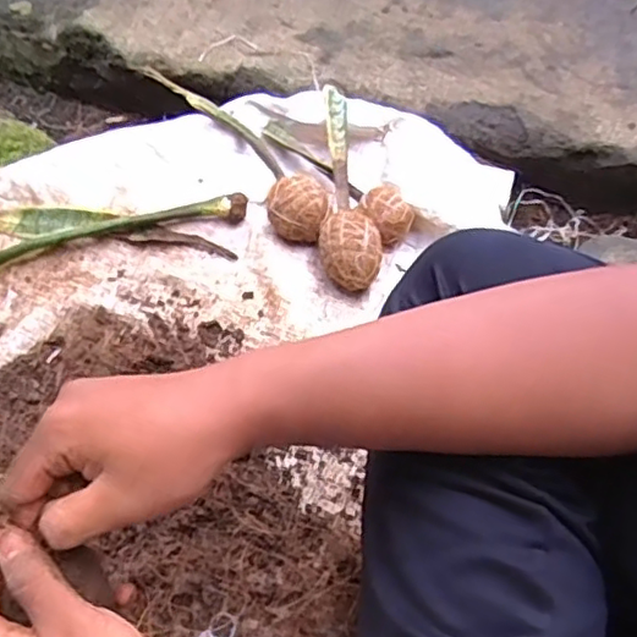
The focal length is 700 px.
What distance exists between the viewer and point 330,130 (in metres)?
0.786

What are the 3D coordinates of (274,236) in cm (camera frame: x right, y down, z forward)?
(-4.7, -8.6, 74.0)

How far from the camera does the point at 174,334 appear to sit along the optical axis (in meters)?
0.693

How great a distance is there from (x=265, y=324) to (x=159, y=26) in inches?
18.96

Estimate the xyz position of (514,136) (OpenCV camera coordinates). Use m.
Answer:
(0.231, -0.215, 0.825)

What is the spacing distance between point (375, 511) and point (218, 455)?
12.2 cm

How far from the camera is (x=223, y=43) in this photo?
906mm

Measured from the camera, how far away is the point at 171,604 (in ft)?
1.828

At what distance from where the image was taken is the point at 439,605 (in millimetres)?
375

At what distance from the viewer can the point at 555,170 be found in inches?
32.64

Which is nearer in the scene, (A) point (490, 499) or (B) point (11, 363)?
(A) point (490, 499)

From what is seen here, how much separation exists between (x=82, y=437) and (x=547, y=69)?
2.422 ft

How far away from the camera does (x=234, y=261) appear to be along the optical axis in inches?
29.21

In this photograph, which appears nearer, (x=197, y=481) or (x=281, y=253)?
(x=197, y=481)

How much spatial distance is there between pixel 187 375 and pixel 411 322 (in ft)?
0.403

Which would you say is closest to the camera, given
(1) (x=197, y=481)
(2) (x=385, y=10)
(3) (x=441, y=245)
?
(1) (x=197, y=481)

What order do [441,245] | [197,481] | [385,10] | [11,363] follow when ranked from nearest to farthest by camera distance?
[197,481] < [441,245] < [11,363] < [385,10]

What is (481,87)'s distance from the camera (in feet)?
2.789

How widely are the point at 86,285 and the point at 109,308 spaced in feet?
0.134

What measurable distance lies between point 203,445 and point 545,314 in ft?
0.613

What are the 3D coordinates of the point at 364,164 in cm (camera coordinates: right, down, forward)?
(5.4, -18.0, 81.8)

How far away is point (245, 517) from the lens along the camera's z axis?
0.589 metres

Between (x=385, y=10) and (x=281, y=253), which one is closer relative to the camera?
(x=281, y=253)
